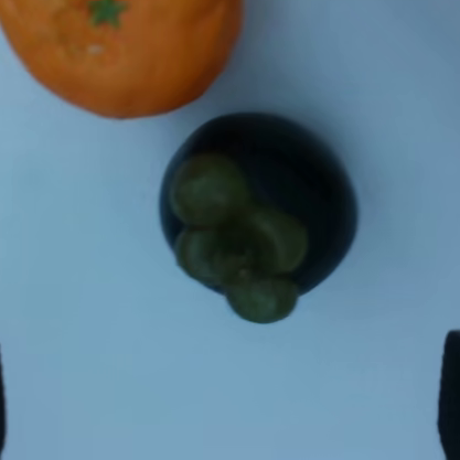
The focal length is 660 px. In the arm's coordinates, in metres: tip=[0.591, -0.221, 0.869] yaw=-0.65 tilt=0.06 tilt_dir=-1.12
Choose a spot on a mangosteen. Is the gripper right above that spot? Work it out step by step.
Mangosteen: at (258, 212)
Going straight down, the gripper lands at: (201, 197)
Error right in the picture ≈ 0.015 m
Error up in the picture ≈ -0.004 m
Picture right, in the arm's axes = (cos(yaw), sin(yaw)) = (cos(-0.65), sin(-0.65)) = (0.796, -0.605)
Picture up, in the arm's axes = (-sin(yaw), cos(yaw)) = (0.605, 0.796)
Move = error right * picture right + error up * picture up = 0.015 * (0.796, -0.605) + (-0.004) * (0.605, 0.796) = (0.010, -0.012) m
Target = tip + move = (0.591, -0.221) + (0.010, -0.012) = (0.601, -0.233) m
Length of the move = sqrt(0.010^2 + (-0.012)^2) = 0.016 m
Lined up (within 0.02 m)? 0.016 < 0.02, so yes
